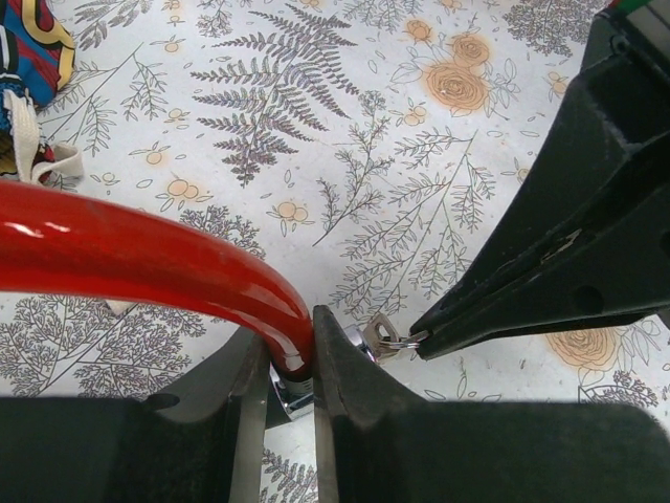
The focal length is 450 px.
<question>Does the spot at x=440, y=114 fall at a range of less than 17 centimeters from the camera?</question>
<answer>Nope</answer>
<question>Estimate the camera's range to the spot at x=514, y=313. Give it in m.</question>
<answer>0.145</answer>
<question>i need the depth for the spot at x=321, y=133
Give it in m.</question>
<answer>0.271</answer>
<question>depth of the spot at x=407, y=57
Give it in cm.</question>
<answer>31.4</answer>
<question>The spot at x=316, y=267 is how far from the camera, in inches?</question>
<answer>9.1</answer>
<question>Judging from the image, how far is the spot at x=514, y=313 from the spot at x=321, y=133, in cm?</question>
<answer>16.7</answer>
